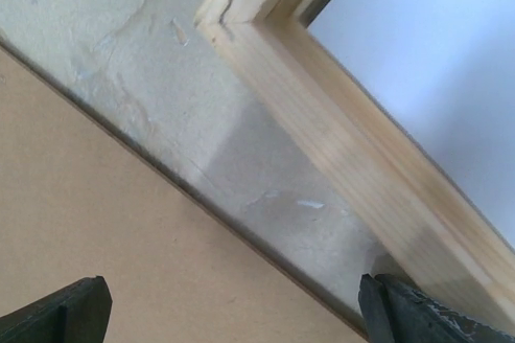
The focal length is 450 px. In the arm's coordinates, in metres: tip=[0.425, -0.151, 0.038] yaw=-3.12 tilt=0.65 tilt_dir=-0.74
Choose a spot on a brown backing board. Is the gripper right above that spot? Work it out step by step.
Brown backing board: pixel (29, 207)
Where the gripper would land: (275, 252)
Error right in the image: about -0.143 m
Error up in the image: about -0.011 m, after correcting for the viewing angle (in raw pixels, the point is above the landing spot)
Image right, in the arm's axes = (cos(yaw), sin(yaw)) = (cos(-3.12), sin(-3.12)) = (-1.000, -0.022)
Image up, in the arm's axes = (-sin(yaw), cos(yaw)) = (0.022, -1.000)
Move = error right * image right + error up * image up = -0.143 * (-1.000, -0.022) + (-0.011) * (0.022, -1.000) = (0.143, 0.014) m
Goal = tip + move = (0.425, -0.151) + (0.143, 0.014) = (0.568, -0.137) m
Distance to move = sqrt(0.143^2 + 0.014^2) = 0.144 m
Lined up (within 0.02 m)? 0.144 >= 0.02, so no
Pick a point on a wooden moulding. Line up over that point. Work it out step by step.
Wooden moulding: pixel (448, 247)
Where the gripper would land: (275, 252)
Error right in the image: about 0.060 m
Error up in the image: about 0.027 m
Image right, in the arm's axes = (cos(yaw), sin(yaw)) = (cos(-3.12), sin(-3.12)) = (-1.000, -0.022)
Image up, in the arm's axes = (-sin(yaw), cos(yaw)) = (0.022, -1.000)
Move = error right * image right + error up * image up = 0.060 * (-1.000, -0.022) + 0.027 * (0.022, -1.000) = (-0.059, -0.028) m
Goal = tip + move = (0.425, -0.151) + (-0.059, -0.028) = (0.366, -0.179) m
Distance to move = sqrt((-0.059)^2 + (-0.028)^2) = 0.065 m
Lined up before moving (within 0.02 m)? 0.065 >= 0.02, so no
